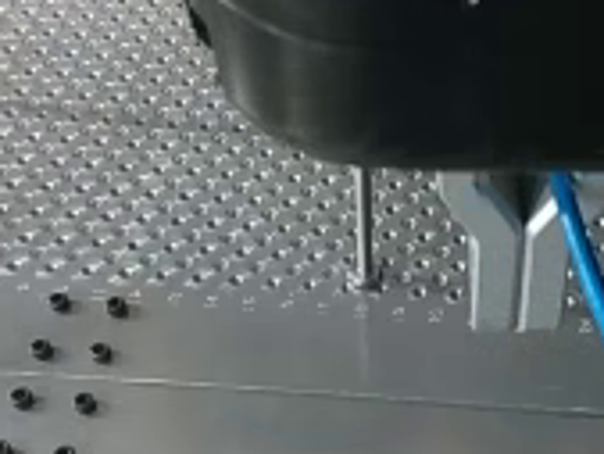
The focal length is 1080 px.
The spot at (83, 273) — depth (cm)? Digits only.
60.4
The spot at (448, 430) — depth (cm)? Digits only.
52.3
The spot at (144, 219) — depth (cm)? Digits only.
63.0
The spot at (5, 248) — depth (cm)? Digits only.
62.1
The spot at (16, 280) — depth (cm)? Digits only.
60.4
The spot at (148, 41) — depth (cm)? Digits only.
73.9
